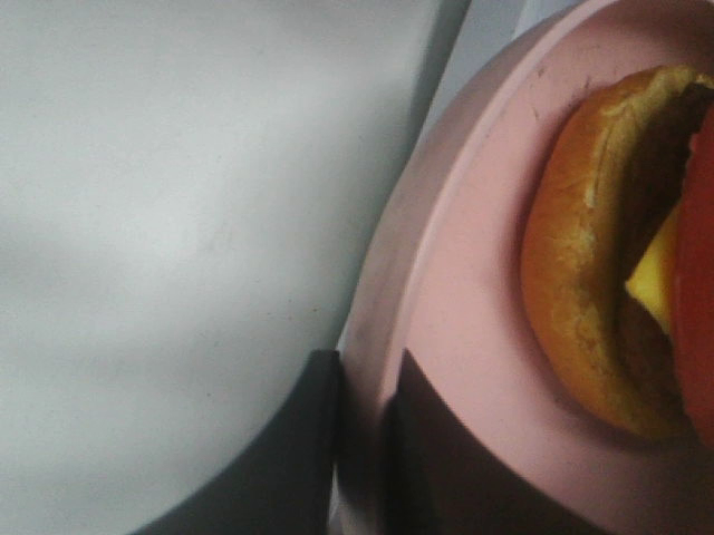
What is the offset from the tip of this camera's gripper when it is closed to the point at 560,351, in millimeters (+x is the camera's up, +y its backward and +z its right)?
(5, -19, 51)

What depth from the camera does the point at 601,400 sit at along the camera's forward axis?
0.139m

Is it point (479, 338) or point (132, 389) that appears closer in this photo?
point (479, 338)

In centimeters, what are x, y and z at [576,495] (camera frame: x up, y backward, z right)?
(-7.1, -16.0, 6.2)

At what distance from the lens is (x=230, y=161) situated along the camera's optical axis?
19.3 cm

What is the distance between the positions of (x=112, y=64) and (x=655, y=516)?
20.9cm

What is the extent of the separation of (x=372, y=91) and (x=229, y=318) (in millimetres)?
105

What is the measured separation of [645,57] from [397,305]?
102mm

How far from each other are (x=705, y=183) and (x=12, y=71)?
0.558 feet

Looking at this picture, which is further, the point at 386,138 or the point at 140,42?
the point at 386,138

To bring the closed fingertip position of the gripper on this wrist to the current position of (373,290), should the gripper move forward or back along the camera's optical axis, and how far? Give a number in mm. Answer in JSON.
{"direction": "back", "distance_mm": 20}

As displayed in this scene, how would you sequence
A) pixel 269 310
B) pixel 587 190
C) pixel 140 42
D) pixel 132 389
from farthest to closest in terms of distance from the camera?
1. pixel 269 310
2. pixel 132 389
3. pixel 140 42
4. pixel 587 190

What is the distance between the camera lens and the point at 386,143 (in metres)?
0.234

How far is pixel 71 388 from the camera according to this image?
6.96 inches

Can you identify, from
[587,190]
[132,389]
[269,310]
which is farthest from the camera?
[269,310]

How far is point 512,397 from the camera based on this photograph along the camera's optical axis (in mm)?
149

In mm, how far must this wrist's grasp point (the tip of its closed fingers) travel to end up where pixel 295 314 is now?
107

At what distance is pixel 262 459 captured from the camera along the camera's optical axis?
76mm

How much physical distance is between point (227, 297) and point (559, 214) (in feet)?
0.400

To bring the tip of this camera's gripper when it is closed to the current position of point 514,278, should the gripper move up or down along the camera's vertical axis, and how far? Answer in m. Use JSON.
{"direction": "up", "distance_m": 0.023}

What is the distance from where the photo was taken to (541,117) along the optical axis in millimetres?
139

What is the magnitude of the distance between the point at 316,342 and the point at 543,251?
0.404 ft

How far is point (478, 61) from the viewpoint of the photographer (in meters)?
0.198

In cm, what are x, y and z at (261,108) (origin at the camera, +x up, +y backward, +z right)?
(4.8, -19.6, -3.4)

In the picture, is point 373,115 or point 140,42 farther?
point 373,115

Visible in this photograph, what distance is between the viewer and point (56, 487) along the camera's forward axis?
180 mm

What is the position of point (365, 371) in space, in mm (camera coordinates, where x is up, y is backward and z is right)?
(-21, -95, 1)
